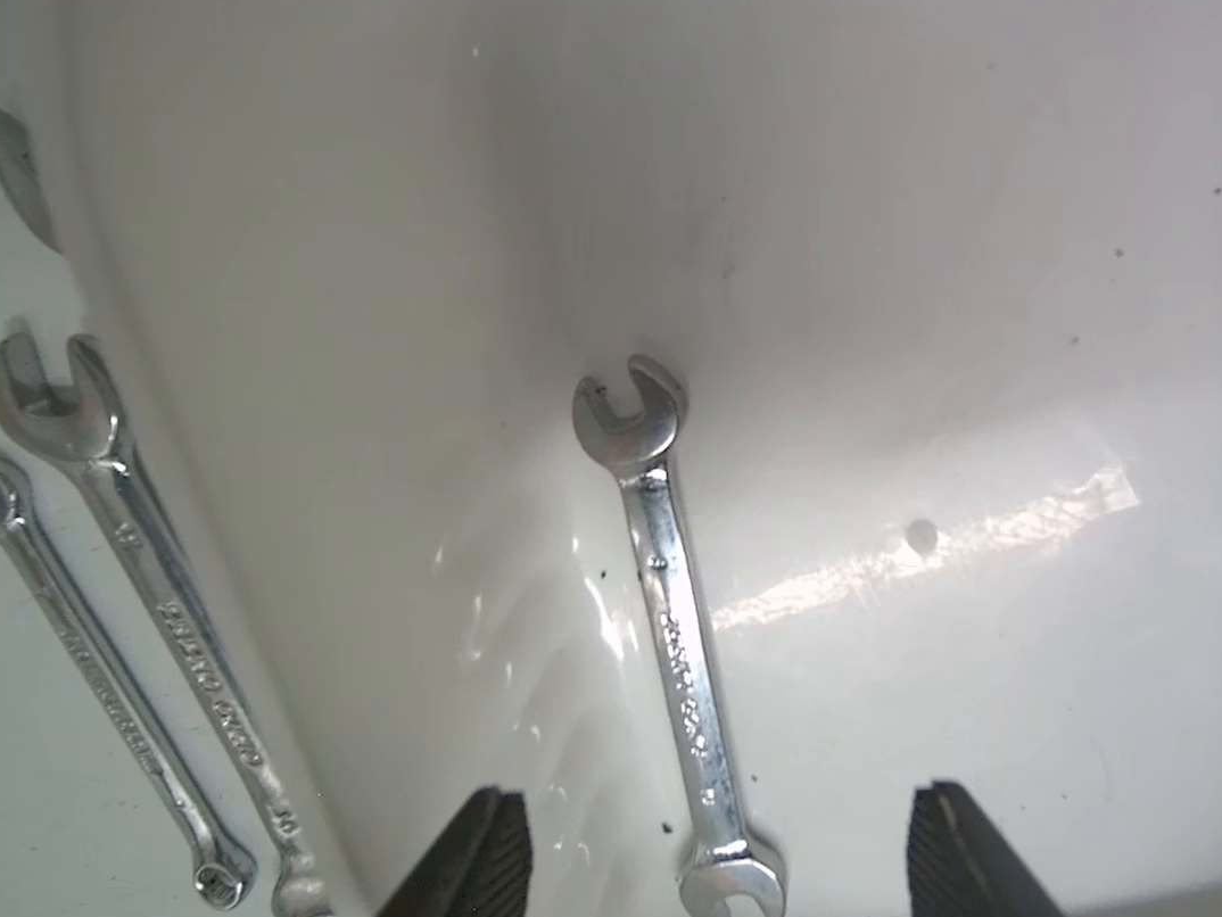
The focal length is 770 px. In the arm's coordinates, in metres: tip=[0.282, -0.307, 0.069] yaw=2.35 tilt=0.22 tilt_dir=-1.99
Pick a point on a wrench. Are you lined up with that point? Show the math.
Wrench: at (675, 624)
Where the gripper would land: (748, 585)
Offset right in the image ≈ -0.016 m
Offset up in the image ≈ -0.009 m
Image right, in the arm's axes = (cos(yaw), sin(yaw)) = (cos(2.35), sin(2.35)) = (-0.703, 0.711)
Image up, in the arm's axes = (-sin(yaw), cos(yaw)) = (-0.711, -0.703)
Move = offset right · image right + offset up · image up = -0.016 · (-0.703, 0.711) + (-0.009) · (-0.711, -0.703) = (0.018, -0.005) m
New position = tip + move = (0.282, -0.307) + (0.018, -0.005) = (0.300, -0.312) m
Distance to move = √(0.018² + (-0.005)²) = 0.019 m
Lined up (within 0.02 m)? 0.019 < 0.02, so yes
